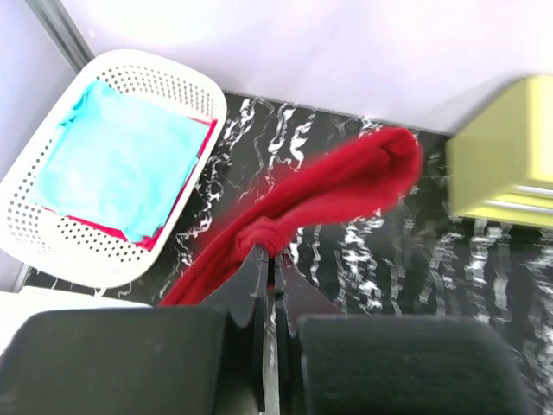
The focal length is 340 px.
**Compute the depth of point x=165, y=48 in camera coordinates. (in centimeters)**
Around 55.1cm.

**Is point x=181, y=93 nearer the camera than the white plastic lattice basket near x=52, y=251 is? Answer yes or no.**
No.

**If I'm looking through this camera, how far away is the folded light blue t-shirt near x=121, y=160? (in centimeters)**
Estimated at 53.6cm.

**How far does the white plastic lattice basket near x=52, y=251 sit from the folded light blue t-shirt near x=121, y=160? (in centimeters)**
Straight line: 16.8cm.

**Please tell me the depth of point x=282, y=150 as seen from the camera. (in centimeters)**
60.8cm, roughly.

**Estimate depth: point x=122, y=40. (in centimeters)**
Approximately 54.7cm.

